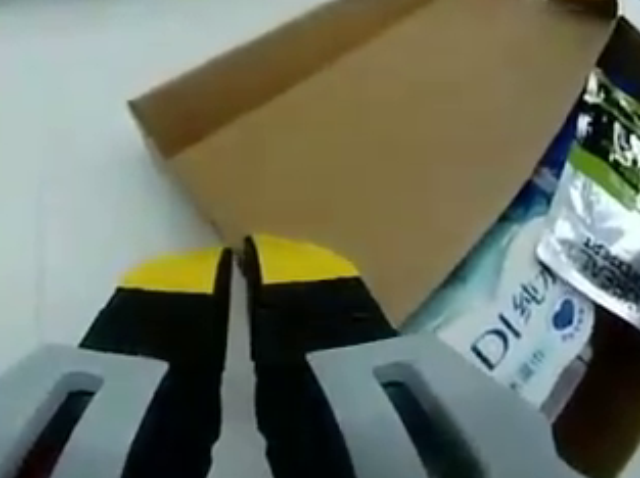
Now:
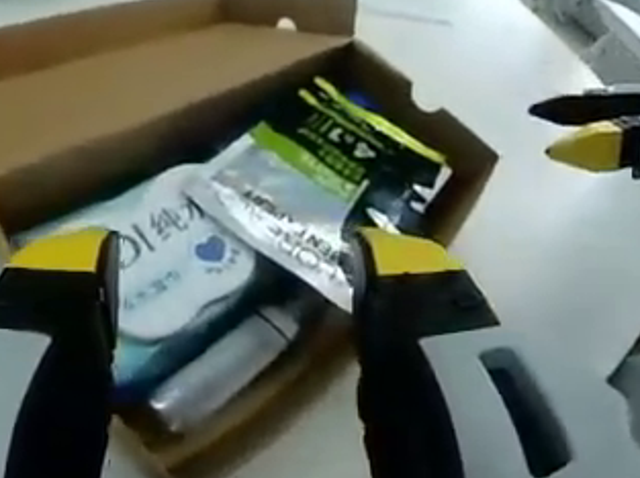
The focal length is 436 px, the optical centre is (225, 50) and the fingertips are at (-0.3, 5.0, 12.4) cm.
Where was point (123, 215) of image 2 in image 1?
[487, 303]
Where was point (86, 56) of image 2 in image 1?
[329, 63]
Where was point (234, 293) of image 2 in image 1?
[580, 353]
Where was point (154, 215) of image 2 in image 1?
[515, 296]
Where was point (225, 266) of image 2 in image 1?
[576, 329]
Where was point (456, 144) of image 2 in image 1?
out of view
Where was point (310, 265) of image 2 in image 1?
[632, 305]
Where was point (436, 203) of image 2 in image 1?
out of view
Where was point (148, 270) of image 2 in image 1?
[515, 358]
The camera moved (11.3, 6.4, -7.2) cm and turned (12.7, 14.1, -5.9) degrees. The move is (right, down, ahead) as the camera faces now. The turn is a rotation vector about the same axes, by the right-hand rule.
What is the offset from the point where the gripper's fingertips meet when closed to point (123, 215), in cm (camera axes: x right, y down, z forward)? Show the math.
In image 1: (487, 303)
Lens distortion: too large to triangulate
Estimated depth ≈ 19.8 cm
Right of the camera ≈ -5.0 cm
Down from the camera ≈ 8.1 cm
Offset = (right, down, depth) - fingertips = (-5.0, 8.1, 19.8) - (-0.3, 5.0, 12.4) = (-4.7, 3.1, 7.4) cm
Would closing now pinch that exact spot? no
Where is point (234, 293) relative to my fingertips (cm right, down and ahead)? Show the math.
In image 1: (580, 353)
Lens distortion: too large to triangulate
Estimated depth ≈ 18.0 cm
Right of the camera ≈ 0.4 cm
Down from the camera ≈ 11.3 cm
Offset = (right, down, depth) - fingertips = (0.4, 11.3, 18.0) - (-0.3, 5.0, 12.4) = (0.7, 6.3, 5.6) cm
Would closing now pinch that exact spot? no
